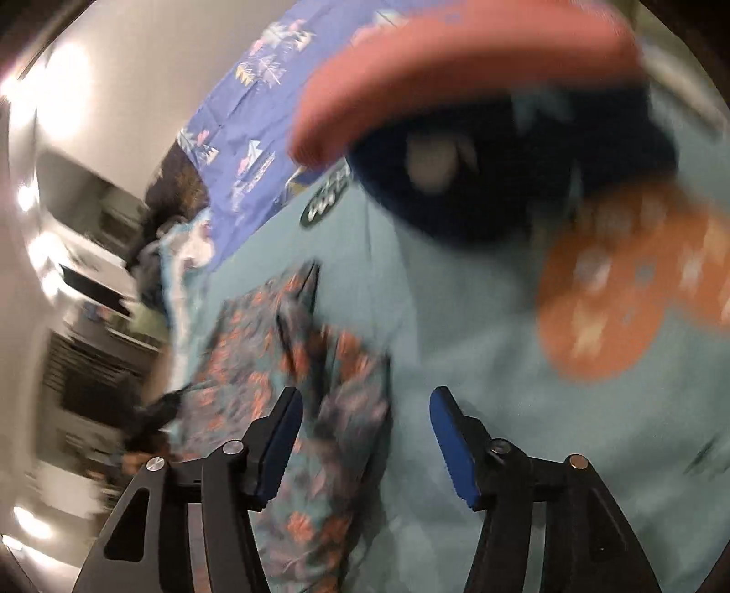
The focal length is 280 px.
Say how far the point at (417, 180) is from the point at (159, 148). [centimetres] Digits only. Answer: 163.1
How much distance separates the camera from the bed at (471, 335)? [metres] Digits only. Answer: 0.124
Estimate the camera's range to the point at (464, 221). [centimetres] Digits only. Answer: 13.7
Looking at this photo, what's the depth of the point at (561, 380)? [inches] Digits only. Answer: 3.5
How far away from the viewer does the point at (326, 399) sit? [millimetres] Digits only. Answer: 158
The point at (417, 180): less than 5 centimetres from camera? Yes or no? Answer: no
